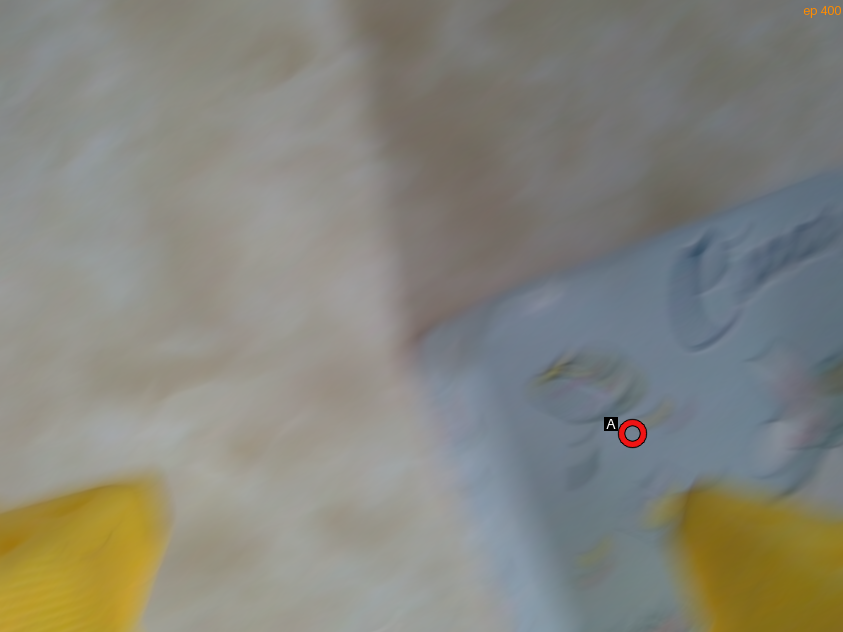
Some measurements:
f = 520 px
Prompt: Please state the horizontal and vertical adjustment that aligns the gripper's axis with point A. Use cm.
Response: 4.5 to the right, 0.3 up

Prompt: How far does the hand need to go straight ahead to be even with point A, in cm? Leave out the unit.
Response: 1.7

